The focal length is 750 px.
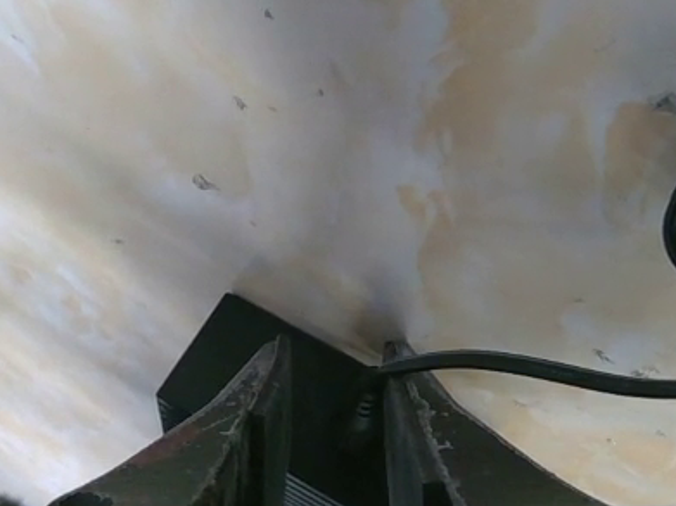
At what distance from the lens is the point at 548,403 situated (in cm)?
13.6

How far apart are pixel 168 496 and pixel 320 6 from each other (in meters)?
0.06

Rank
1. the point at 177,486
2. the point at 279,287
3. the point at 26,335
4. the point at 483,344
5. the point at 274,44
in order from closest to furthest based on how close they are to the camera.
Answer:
the point at 177,486 < the point at 274,44 < the point at 483,344 < the point at 279,287 < the point at 26,335

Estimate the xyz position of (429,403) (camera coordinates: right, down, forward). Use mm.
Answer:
(13, 22, 107)

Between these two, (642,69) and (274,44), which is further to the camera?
(274,44)

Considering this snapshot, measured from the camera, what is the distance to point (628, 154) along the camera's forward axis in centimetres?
9.0

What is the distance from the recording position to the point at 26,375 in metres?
0.30

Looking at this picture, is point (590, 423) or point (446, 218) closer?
point (446, 218)

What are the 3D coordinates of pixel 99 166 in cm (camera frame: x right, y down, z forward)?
(-4.9, -1.8, 15.4)

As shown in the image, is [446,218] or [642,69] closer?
[642,69]

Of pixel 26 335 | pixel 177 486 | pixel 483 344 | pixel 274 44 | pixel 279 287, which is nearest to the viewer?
pixel 177 486

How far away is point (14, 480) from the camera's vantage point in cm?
52.0

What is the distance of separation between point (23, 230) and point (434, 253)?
0.12 m

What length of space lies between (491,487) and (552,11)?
52mm

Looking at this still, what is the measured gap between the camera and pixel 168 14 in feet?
0.37

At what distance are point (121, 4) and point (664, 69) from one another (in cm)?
7.9

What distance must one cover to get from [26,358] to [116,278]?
11.6 centimetres

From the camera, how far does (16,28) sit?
0.13 metres

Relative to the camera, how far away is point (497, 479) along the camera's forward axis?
80 millimetres

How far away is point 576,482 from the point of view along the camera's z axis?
0.15m

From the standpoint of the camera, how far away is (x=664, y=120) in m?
0.08

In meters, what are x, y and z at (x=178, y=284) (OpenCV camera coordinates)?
(-0.037, 0.007, 0.175)
